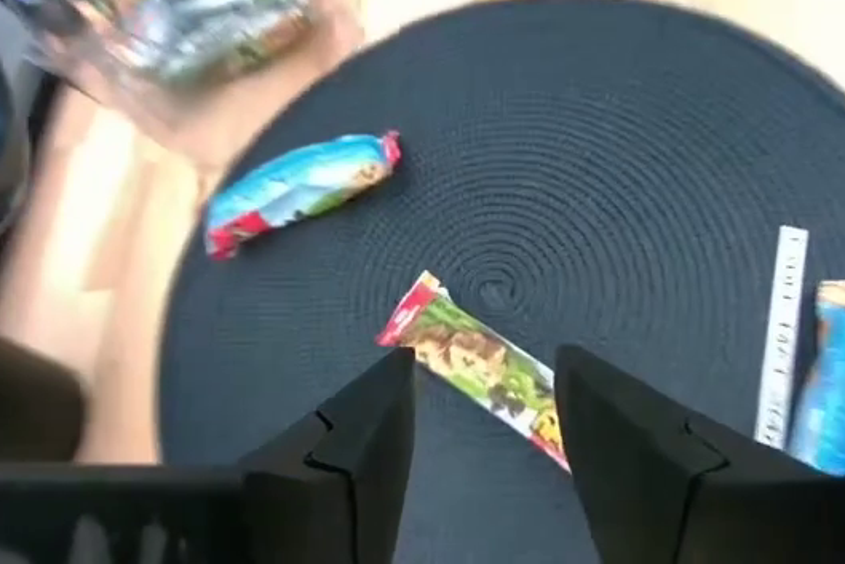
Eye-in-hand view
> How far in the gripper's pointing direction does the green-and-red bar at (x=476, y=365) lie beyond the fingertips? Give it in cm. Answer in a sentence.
Measured along the approach axis, the fingertips are short of the green-and-red bar at (x=476, y=365) by 10.2 cm.
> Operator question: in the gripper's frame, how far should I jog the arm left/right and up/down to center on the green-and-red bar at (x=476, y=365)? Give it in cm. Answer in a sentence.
The sideways and vertical offset from the gripper's axis to the green-and-red bar at (x=476, y=365) is 0.5 cm to the right and 5.5 cm down.
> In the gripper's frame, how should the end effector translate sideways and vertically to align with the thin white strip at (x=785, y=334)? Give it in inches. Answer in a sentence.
To line the gripper up with the thin white strip at (x=785, y=334) in its own frame, it should move 5.3 in to the right and 1.5 in down.
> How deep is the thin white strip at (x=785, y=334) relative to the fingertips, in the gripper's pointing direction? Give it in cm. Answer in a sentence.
The forward distance from the fingertips along the gripper's axis to the thin white strip at (x=785, y=334) is 10.0 cm.
